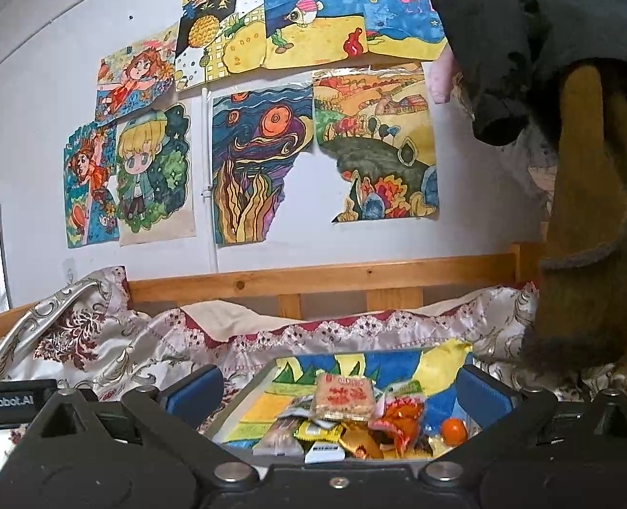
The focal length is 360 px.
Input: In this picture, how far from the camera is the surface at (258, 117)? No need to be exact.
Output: 0.82 m
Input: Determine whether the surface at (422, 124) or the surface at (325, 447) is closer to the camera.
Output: the surface at (325, 447)
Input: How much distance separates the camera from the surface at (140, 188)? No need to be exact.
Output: 0.90 m
